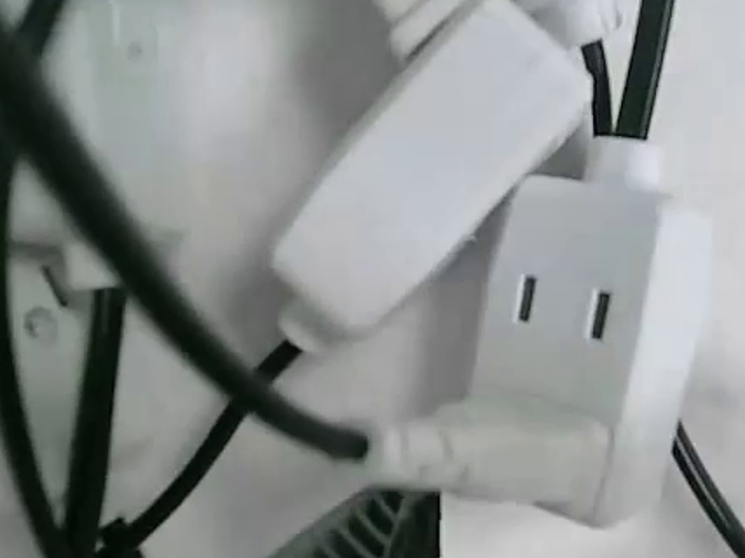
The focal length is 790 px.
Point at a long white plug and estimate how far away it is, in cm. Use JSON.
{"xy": [428, 163], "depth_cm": 11.4}
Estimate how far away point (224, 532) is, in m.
0.15
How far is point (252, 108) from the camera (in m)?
0.14
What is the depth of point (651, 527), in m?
0.14
